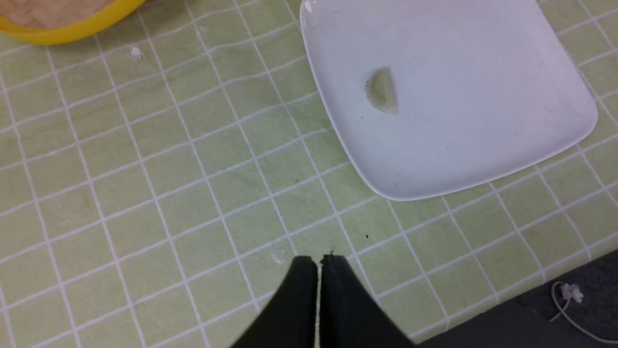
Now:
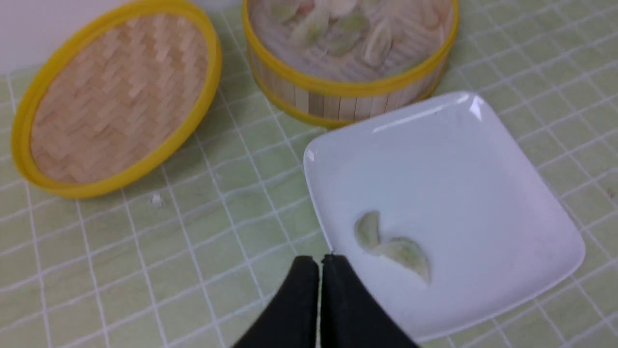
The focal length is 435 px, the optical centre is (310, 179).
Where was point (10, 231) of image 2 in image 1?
out of view
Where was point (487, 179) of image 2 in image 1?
[501, 41]
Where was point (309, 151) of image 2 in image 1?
[306, 1]
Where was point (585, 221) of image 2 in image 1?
[599, 91]
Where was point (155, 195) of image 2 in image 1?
[134, 48]
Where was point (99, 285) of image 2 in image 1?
[80, 138]
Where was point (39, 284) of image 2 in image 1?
[15, 135]
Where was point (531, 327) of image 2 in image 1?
[528, 194]
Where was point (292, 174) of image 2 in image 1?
[287, 31]
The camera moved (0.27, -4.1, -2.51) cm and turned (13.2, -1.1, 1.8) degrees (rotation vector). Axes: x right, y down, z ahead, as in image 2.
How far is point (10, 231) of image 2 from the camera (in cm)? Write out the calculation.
Match in image 1: out of view, so can't triangulate
Depth ≈ 46.3 cm
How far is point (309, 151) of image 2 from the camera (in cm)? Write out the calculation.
Match in image 1: (306, 1)
Lens distortion: small
Without the rotation = (306, 1) rotated by (-13.2, 1.1, -1.8) degrees = (311, 110)
Shift in y = 110 - 151 = -41 px
Pixels from centre = 110 - 179 = -69 px
Depth = (focal length * move down - pixels from centre * move ahead) / shift = (435 * (-4.1) - (-69) * (-2.51)) / (-41) = (-1783.5 - 173.19) / (-41) = -1956.69 / (-41) = 47.7 cm
